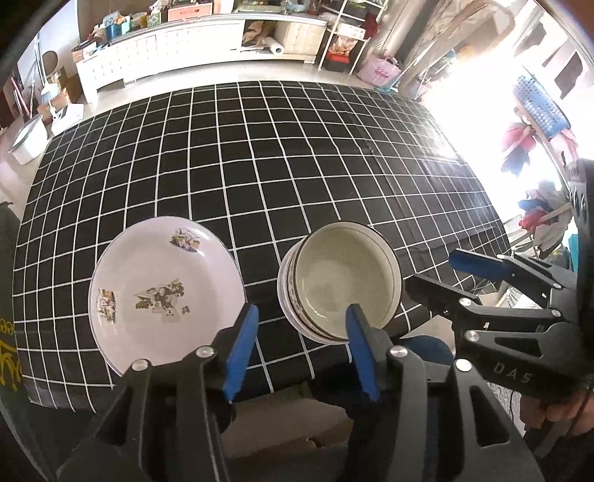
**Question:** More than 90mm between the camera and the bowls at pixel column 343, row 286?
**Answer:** yep

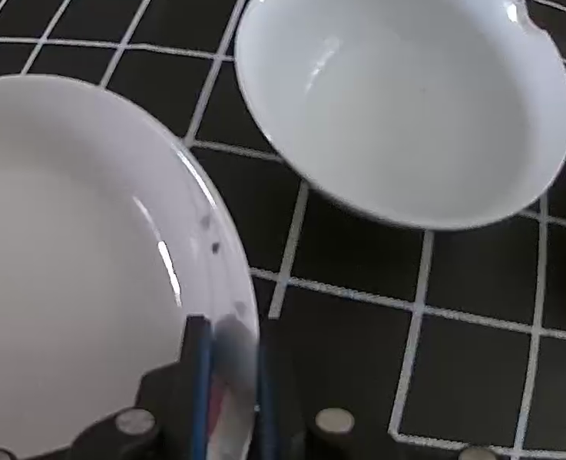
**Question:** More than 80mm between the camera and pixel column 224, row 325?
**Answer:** yep

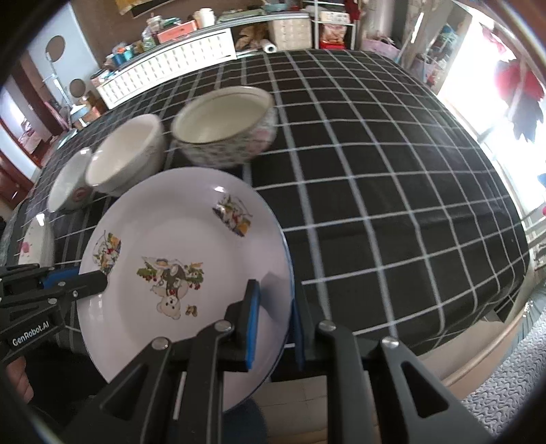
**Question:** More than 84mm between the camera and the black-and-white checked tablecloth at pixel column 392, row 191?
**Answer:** yep

